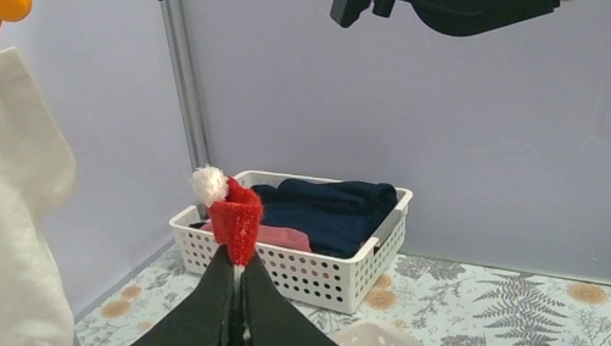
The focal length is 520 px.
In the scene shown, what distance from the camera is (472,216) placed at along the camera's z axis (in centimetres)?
79.2

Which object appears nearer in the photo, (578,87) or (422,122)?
(578,87)

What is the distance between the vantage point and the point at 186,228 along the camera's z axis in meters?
0.73

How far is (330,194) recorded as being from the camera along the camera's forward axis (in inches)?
31.02

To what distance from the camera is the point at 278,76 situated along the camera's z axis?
0.84 meters

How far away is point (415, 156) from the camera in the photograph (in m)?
0.80

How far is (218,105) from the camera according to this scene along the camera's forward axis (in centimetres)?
90.3

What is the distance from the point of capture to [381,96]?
0.78m

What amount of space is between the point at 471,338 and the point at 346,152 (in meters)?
0.35

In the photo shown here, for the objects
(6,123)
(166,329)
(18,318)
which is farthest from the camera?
(18,318)

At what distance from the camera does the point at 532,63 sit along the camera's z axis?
69.1 cm

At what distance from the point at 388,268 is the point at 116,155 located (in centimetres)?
43.1

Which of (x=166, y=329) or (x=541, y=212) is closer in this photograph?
(x=166, y=329)

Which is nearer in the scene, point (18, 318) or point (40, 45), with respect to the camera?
point (18, 318)

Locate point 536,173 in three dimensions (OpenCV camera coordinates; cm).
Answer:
(30.6, 0.2, 73.7)

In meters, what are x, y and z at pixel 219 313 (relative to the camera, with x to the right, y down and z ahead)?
(-0.016, 0.026, 0.094)

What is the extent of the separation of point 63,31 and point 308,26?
34.5cm

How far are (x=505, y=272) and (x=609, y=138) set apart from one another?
0.21 metres

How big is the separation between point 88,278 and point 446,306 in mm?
489

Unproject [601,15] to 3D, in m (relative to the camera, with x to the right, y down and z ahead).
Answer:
(0.338, -0.180, 0.644)

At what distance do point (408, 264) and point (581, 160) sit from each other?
25.6 cm

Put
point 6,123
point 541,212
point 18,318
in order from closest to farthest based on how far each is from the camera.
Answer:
point 6,123
point 18,318
point 541,212

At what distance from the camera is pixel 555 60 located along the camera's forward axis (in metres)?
0.68
